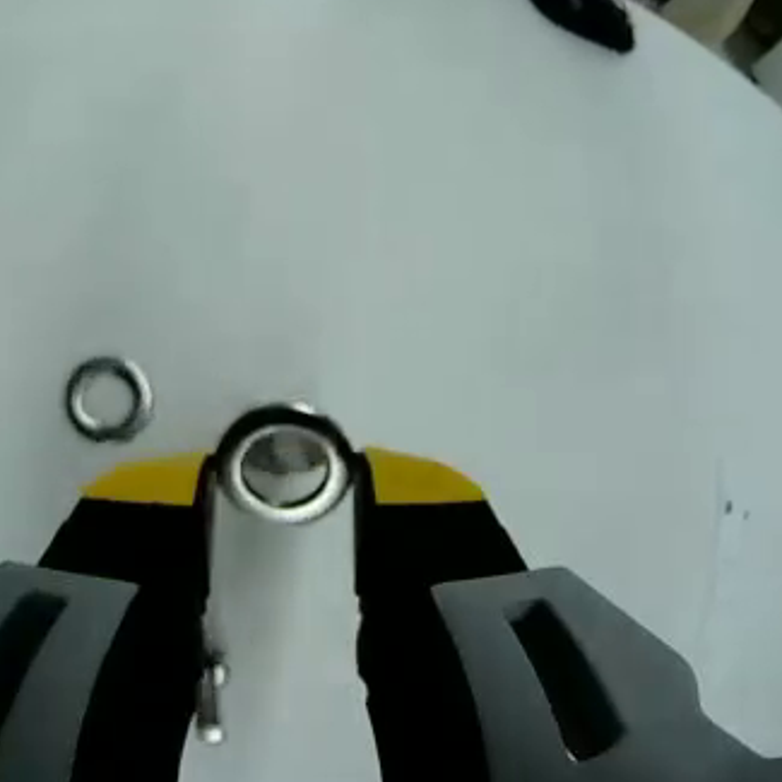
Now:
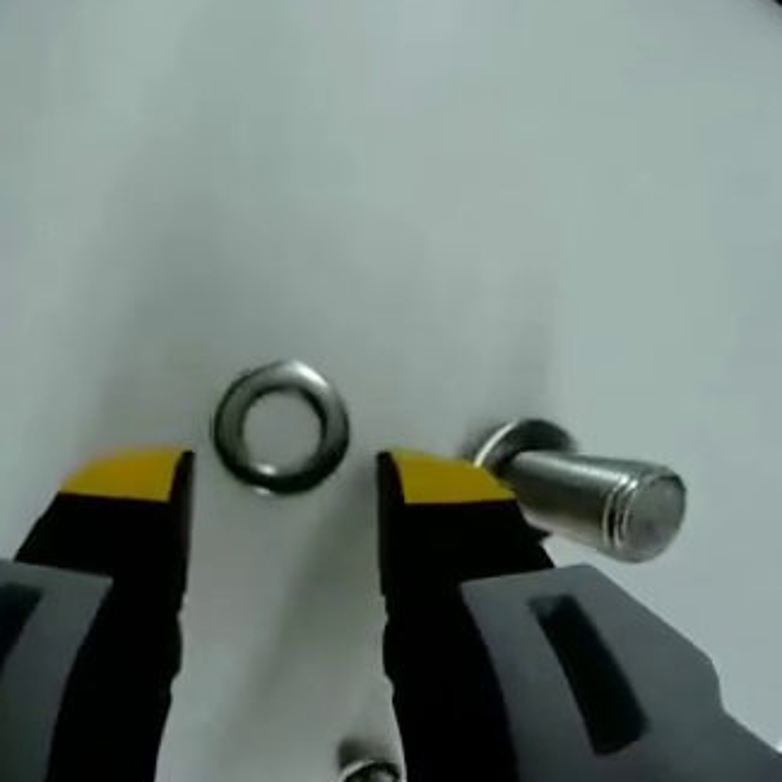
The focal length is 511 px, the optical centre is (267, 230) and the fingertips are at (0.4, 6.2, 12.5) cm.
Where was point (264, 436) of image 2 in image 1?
[94, 402]
